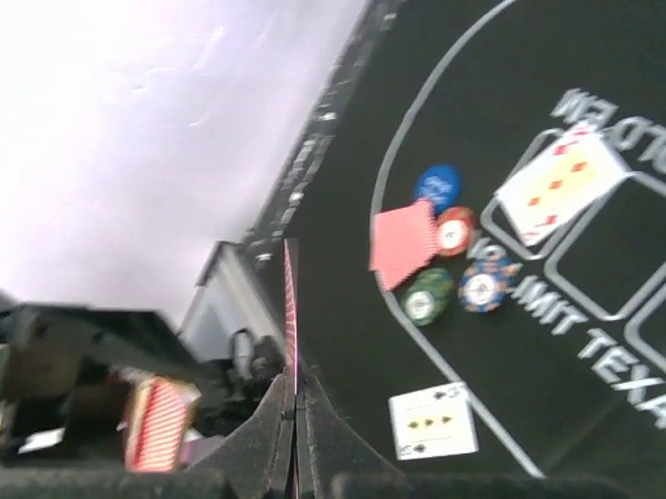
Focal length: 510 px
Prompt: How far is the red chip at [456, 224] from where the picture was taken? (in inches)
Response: 18.4 inches.

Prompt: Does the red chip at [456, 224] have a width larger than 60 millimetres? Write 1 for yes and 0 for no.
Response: 0

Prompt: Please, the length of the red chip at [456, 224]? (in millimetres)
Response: I make the red chip at [456, 224] about 45 millimetres.

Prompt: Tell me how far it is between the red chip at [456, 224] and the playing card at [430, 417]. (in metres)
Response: That's roughly 0.184 metres.

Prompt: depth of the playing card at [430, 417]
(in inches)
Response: 19.4 inches or so.

